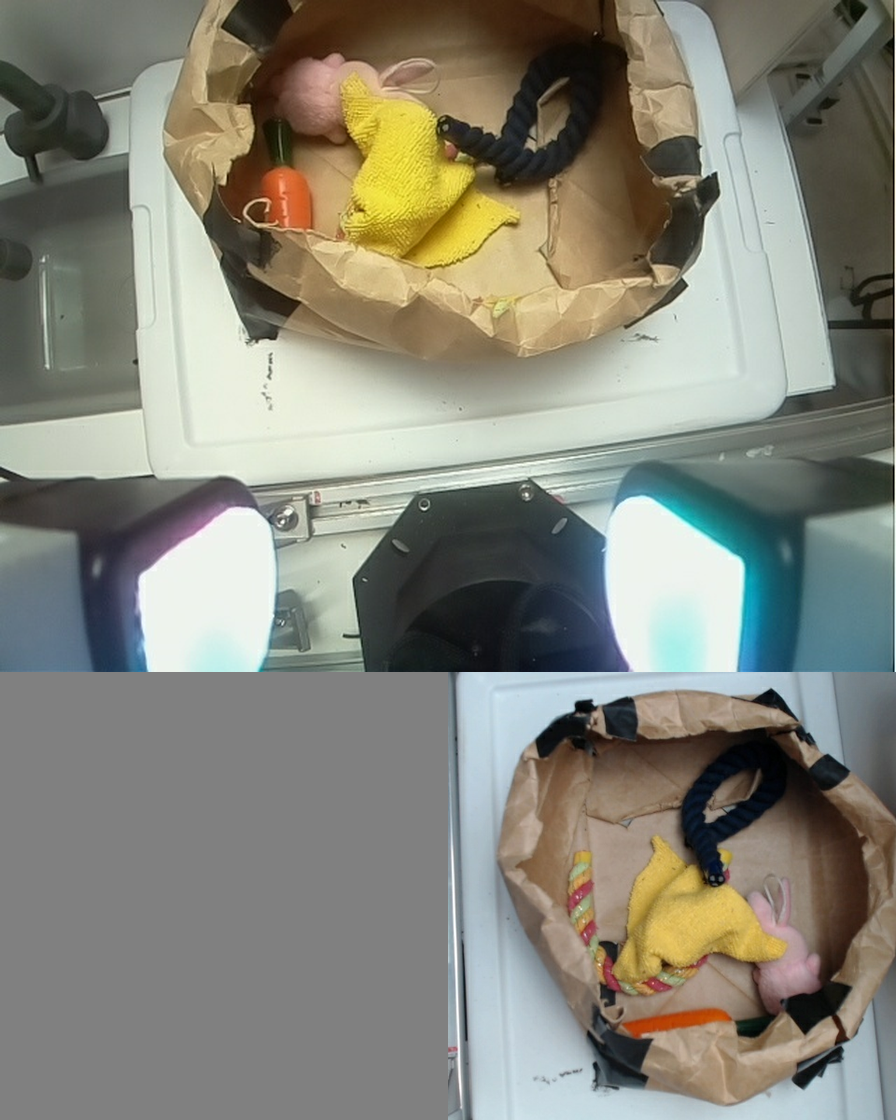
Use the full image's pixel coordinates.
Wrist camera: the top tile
depth check: point (659, 129) vs point (288, 525), which is farther
Reply in plain English. -> Point (288, 525), by depth.
How far away from the viewer does point (757, 408) sit? Reply in plain English. -> 280 mm.
Ranking point (374, 82) and point (84, 374) by distance from the camera, which comes out farther? Reply in plain English. -> Point (84, 374) sits farther back.
What's the camera depth reading for point (266, 410)? Reply in plain English. -> Looks like 285 mm.
Estimate the camera's range to point (594, 381). Reply in plain English. -> Point (594, 381) sits about 282 mm away.
Next, the distance between point (594, 381) and point (84, 374). Reply in plain English. -> I'd say 340 mm.
